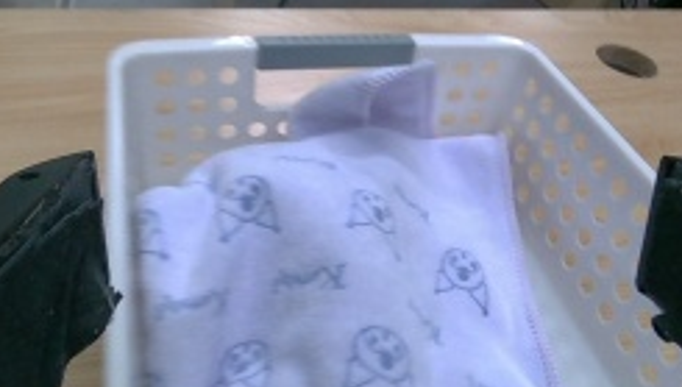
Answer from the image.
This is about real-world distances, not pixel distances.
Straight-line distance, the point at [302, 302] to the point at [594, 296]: 148 millimetres.
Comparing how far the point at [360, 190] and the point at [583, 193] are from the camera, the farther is the point at [583, 193].
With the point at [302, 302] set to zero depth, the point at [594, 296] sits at 75 millimetres.
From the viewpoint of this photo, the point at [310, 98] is 286 millimetres away.
